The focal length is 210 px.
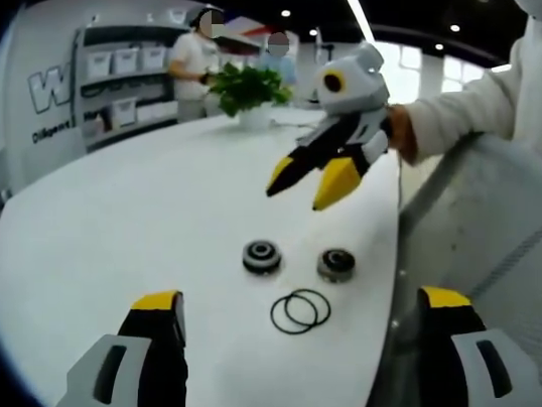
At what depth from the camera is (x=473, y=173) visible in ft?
0.604

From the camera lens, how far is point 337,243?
26.9 cm

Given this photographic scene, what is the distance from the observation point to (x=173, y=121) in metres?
2.525

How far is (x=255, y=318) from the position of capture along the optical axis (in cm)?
17.9

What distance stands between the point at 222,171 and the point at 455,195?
461mm

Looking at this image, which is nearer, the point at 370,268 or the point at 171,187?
the point at 370,268

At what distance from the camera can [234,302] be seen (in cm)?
19.5

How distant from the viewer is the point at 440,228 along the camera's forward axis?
0.224 m

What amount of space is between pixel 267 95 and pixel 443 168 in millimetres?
709

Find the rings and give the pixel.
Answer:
[298, 311]

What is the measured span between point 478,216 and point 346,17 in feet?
16.541

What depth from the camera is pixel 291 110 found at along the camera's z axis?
1.622 meters

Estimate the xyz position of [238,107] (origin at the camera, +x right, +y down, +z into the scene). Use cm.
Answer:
(-14.3, -39.1, 81.1)

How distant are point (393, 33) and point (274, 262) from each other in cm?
561.2

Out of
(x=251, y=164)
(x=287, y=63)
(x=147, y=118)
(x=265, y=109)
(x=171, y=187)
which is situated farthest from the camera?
(x=287, y=63)

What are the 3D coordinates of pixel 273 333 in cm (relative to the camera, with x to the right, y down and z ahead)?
(-0.1, 11.5, 16.4)

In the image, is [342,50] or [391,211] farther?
[342,50]

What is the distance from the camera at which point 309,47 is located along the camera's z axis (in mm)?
4085
